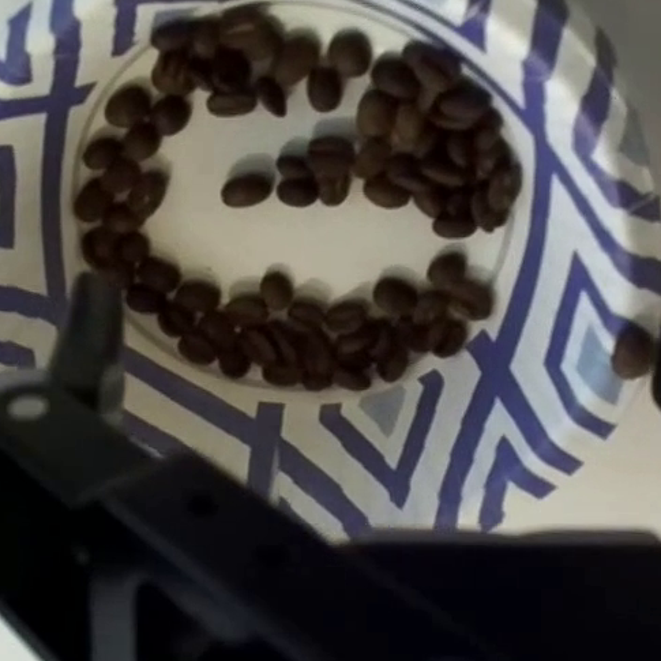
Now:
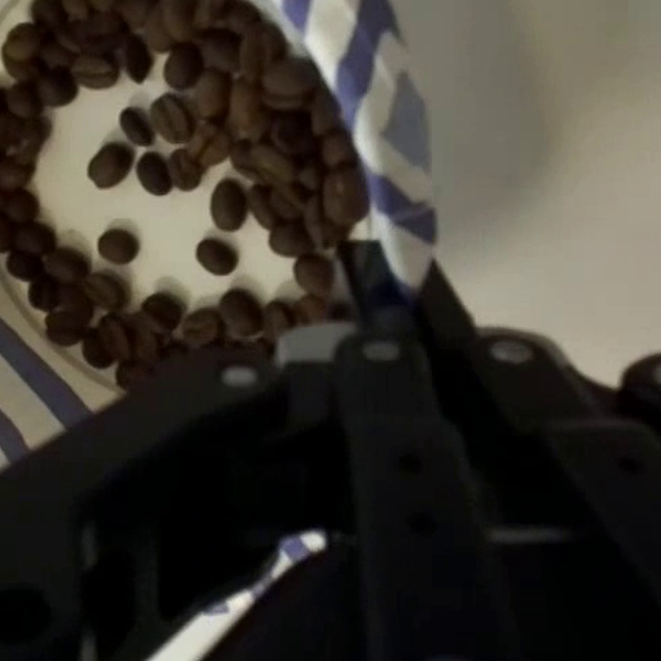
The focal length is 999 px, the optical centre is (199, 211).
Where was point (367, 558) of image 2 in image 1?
on the gripper
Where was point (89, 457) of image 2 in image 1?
on the gripper
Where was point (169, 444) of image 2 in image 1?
on the gripper
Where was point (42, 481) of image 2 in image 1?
on the gripper
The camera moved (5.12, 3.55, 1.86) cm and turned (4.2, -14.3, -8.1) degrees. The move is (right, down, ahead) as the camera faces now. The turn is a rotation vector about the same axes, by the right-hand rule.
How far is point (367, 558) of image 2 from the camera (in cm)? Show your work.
Match in image 1: it moves with the camera, so can't triangulate
Depth by eye ≈ 8.4 cm
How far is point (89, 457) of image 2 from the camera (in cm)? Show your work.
Match in image 1: it moves with the camera, so can't triangulate
Depth by eye ≈ 10.5 cm
